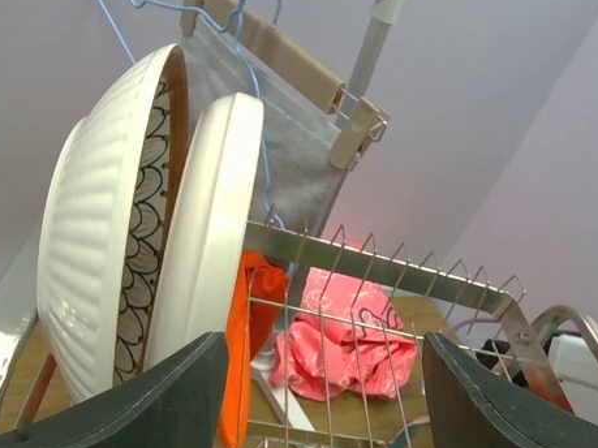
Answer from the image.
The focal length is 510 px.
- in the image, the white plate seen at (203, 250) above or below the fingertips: above
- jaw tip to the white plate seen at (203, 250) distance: 66 mm
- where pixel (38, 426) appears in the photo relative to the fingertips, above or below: below
